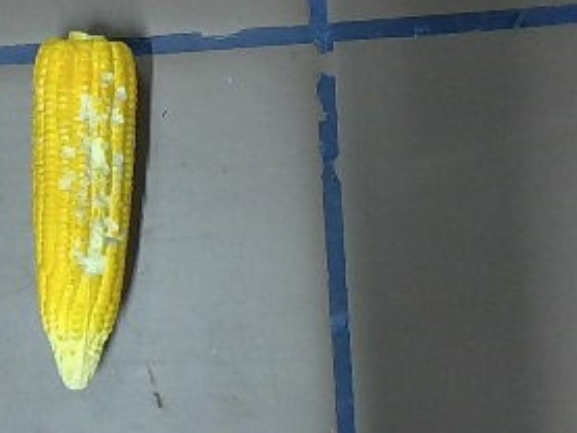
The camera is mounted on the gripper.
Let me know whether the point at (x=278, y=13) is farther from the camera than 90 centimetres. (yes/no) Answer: no
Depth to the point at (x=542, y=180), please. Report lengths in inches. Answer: Approximately 20.4 inches.
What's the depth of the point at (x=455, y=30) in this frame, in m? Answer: The point at (x=455, y=30) sits about 0.503 metres away.
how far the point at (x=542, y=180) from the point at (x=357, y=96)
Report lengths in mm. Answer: Estimated: 108 millimetres.
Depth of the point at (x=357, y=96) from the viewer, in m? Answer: The depth is 0.508 metres.
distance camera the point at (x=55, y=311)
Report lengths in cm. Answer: The camera is 49.1 centimetres from the point at (x=55, y=311).
